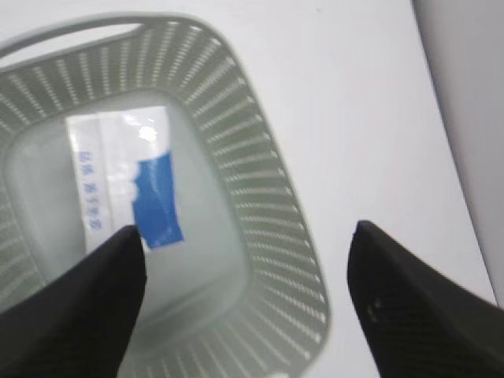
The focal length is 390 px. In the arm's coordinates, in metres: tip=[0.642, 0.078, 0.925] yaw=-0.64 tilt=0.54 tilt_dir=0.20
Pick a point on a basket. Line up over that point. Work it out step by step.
Basket: at (235, 307)
Where the gripper would land: (161, 205)
Error right in the picture ~ 0.052 m
Error up in the picture ~ -0.076 m
Picture right, in the arm's axes = (cos(yaw), sin(yaw)) = (cos(-0.64), sin(-0.64)) = (0.802, -0.597)
Picture up, in the arm's axes = (-sin(yaw), cos(yaw)) = (0.597, 0.802)
Move = error right * picture right + error up * picture up = 0.052 * (0.802, -0.597) + (-0.076) * (0.597, 0.802) = (-0.004, -0.092) m
New position = tip + move = (0.642, 0.078) + (-0.004, -0.092) = (0.638, -0.014) m
Length of the move = sqrt((-0.004)**2 + (-0.092)**2) = 0.092 m
Lined up to begin with (within 0.02 m)? 0.092 >= 0.02, so no
